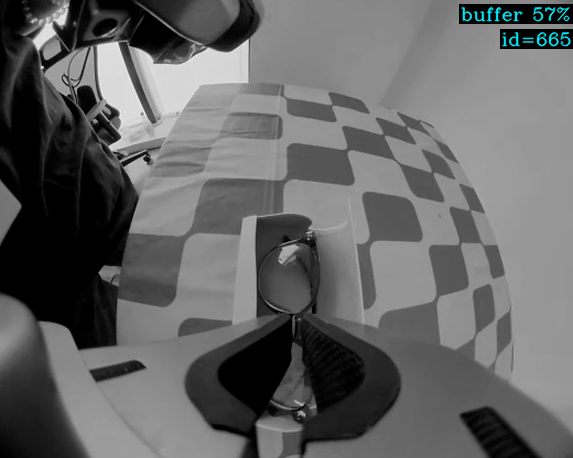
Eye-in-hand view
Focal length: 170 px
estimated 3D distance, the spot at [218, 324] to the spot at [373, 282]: 5.6 inches
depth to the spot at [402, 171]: 8.5 inches
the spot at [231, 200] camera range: 6.4 inches
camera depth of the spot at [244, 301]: 4.6 inches
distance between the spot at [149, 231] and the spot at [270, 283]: 5.2 inches
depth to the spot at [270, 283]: 5.7 inches
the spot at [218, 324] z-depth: 4.7 inches
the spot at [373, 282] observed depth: 5.7 inches
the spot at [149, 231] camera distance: 5.6 inches
